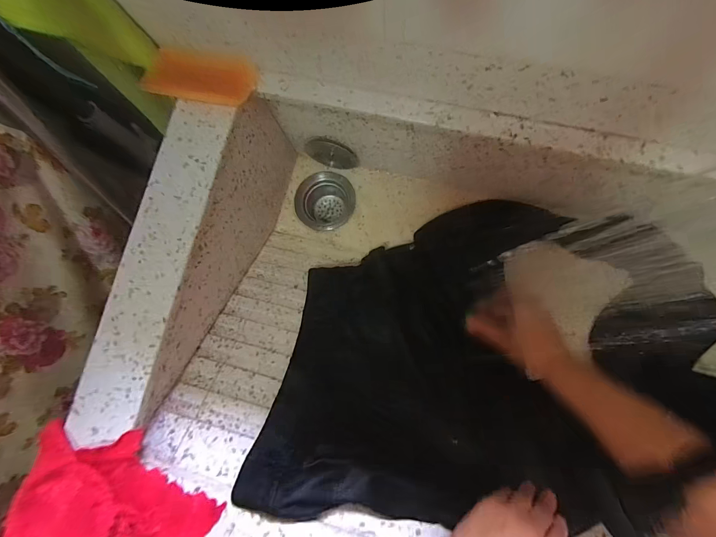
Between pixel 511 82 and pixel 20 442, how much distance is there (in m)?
0.719

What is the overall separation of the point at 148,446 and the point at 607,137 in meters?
0.594

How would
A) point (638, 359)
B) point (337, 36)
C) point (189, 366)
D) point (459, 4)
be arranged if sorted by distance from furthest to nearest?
point (638, 359)
point (189, 366)
point (337, 36)
point (459, 4)

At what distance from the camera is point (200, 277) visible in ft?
1.340

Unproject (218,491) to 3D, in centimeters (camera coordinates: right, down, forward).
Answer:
(-14.3, 22.8, 33.9)

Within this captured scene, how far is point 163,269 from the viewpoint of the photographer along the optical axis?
1.208 ft

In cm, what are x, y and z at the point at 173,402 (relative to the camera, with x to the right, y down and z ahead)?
(-22.3, 16.1, 40.0)

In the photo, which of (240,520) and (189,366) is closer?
(240,520)

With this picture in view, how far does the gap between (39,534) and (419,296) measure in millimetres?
492

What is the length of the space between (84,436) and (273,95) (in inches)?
16.70

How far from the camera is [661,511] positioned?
0.921ft

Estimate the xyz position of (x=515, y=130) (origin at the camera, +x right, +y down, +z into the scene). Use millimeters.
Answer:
(168, -148, 356)

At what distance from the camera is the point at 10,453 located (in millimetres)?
423

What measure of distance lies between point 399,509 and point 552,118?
1.421ft

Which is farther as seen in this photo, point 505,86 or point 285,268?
point 285,268

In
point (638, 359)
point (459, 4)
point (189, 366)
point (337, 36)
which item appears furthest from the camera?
point (638, 359)

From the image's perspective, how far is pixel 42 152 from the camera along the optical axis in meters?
0.382

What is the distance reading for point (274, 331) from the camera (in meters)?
0.467

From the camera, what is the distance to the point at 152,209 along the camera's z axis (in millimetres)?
375

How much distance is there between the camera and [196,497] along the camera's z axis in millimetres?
331

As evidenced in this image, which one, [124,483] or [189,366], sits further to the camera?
[189,366]

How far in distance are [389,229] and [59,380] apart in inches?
20.57

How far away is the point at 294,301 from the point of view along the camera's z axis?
498mm
